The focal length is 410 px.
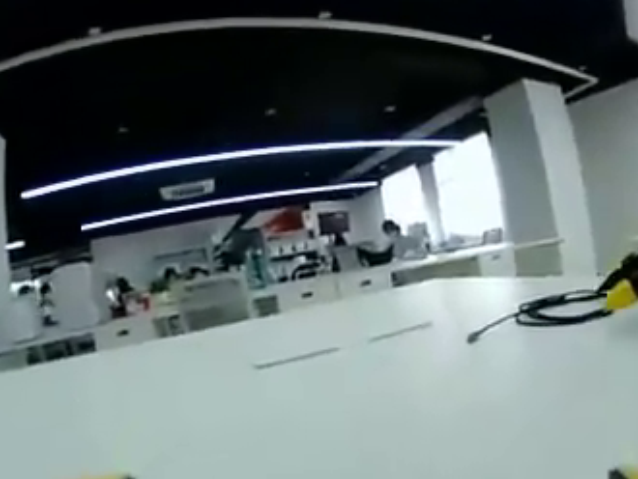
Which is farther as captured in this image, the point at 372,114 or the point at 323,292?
the point at 372,114

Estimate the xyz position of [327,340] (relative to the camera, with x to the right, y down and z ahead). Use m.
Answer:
(0.013, 0.168, 0.663)

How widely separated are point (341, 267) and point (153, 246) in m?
3.226

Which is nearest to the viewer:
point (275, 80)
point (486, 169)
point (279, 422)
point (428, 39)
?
point (279, 422)

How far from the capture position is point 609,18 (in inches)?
109.98

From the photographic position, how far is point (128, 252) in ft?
18.716

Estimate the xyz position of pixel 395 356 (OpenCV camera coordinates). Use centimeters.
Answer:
(9.5, 14.7, 49.2)

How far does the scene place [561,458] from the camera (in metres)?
0.177

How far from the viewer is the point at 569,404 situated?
240 mm

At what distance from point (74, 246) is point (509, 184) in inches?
243.38

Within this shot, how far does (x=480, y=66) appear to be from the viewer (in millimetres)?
4029

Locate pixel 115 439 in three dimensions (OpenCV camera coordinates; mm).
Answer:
(-215, 192, 340)

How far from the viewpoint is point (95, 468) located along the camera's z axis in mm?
273

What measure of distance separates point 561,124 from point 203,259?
5.214 metres

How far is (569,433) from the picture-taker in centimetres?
20.1

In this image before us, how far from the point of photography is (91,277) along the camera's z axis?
2.330 m

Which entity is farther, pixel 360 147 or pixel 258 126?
pixel 360 147

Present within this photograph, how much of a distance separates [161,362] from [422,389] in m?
0.575

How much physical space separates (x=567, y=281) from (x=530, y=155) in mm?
3926

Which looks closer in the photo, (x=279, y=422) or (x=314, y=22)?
(x=279, y=422)

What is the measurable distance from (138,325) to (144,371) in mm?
1862

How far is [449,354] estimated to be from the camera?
0.452 metres

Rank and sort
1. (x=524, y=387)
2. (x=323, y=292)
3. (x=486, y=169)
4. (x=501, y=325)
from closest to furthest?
(x=524, y=387) < (x=501, y=325) < (x=323, y=292) < (x=486, y=169)
